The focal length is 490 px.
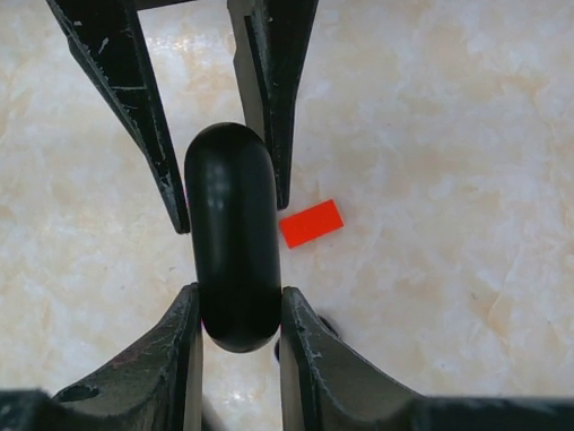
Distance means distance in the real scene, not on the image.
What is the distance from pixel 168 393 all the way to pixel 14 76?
1.446 feet

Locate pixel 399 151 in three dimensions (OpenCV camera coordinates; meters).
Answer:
(0.097, -0.056, 0.432)

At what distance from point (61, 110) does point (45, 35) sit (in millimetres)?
69

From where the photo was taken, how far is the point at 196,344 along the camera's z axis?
109 millimetres

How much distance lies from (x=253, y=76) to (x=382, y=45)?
1.079 feet

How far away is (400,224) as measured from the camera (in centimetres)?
42.9

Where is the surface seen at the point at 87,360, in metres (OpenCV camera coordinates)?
(-0.174, 0.126, 0.413)

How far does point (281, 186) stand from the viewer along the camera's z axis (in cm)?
15.5

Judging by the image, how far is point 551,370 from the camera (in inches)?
16.80

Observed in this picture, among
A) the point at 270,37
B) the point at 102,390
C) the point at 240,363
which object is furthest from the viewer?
the point at 240,363

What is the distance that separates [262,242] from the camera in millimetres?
131

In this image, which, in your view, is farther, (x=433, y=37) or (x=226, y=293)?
(x=433, y=37)

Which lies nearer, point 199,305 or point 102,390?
point 102,390

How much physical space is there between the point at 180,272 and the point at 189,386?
33.3 cm

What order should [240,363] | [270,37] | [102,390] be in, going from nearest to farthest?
[102,390] < [270,37] < [240,363]

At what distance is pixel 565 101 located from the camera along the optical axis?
44.0 cm

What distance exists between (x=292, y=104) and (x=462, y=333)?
0.348 metres

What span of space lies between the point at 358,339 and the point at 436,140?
185 mm

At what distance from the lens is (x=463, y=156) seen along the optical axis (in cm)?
43.4

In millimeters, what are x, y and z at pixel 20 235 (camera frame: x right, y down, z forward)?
(-235, 18, 416)

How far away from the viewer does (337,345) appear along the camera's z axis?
98 millimetres

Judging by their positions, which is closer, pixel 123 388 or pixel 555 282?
pixel 123 388

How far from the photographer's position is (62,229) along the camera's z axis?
418mm
